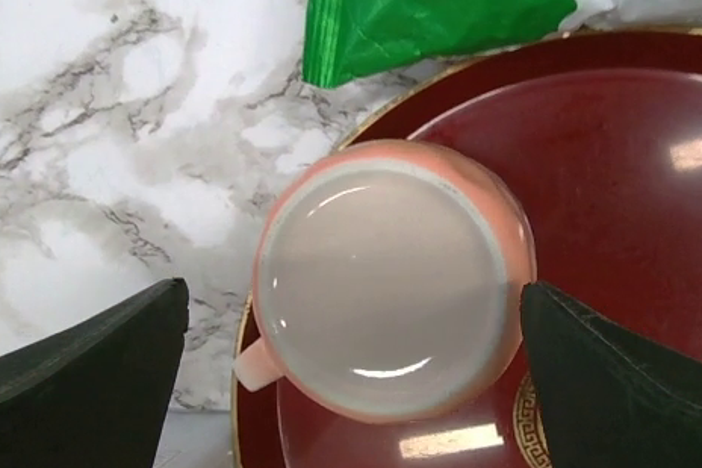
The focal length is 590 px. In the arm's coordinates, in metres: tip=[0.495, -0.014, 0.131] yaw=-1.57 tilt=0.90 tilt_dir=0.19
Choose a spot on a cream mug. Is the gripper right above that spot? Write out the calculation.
Cream mug: at (395, 256)
Spot straight below the gripper: (367, 287)
Offset right in the picture ≈ 0.008 m
Offset up in the picture ≈ 0.008 m
Picture right, in the arm's axes = (cos(yaw), sin(yaw)) = (cos(-1.57), sin(-1.57)) = (0.001, -1.000)
Picture up, in the arm's axes = (-sin(yaw), cos(yaw)) = (1.000, 0.001)
Move = offset right · picture right + offset up · picture up = 0.008 · (0.001, -1.000) + 0.008 · (1.000, 0.001) = (0.008, -0.008) m
Target = tip + move = (0.495, -0.014) + (0.008, -0.008) = (0.503, -0.022) m
Length of the move = √(0.008² + (-0.008)²) = 0.011 m
Lined up (within 0.02 m)? 0.011 < 0.02, so yes
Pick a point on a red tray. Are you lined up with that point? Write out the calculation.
Red tray: at (681, 165)
Spot straight below the gripper: (367, 287)
Offset right in the picture ≈ 0.101 m
Offset up in the picture ≈ 0.038 m
Picture right, in the arm's axes = (cos(yaw), sin(yaw)) = (cos(-1.57), sin(-1.57)) = (0.001, -1.000)
Picture up, in the arm's axes = (-sin(yaw), cos(yaw)) = (1.000, 0.001)
Move = offset right · picture right + offset up · picture up = 0.101 · (0.001, -1.000) + 0.038 · (1.000, 0.001) = (0.038, -0.101) m
Target = tip + move = (0.495, -0.014) + (0.038, -0.101) = (0.533, -0.115) m
Length of the move = √(0.038² + (-0.101)²) = 0.108 m
Lined up (within 0.02 m)? 0.108 ≥ 0.02, so no
